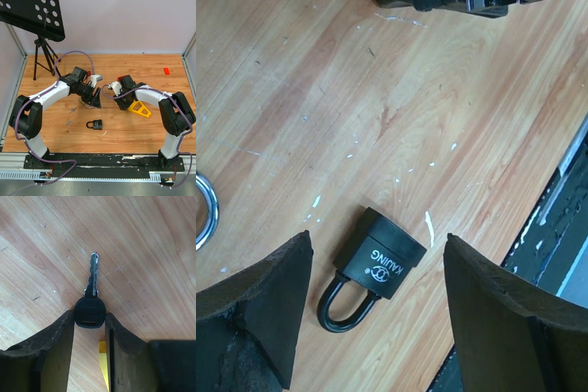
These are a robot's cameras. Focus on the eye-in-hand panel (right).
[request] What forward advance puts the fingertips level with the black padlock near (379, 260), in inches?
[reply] 1.6 inches.
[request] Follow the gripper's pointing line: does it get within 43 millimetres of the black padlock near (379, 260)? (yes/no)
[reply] No.
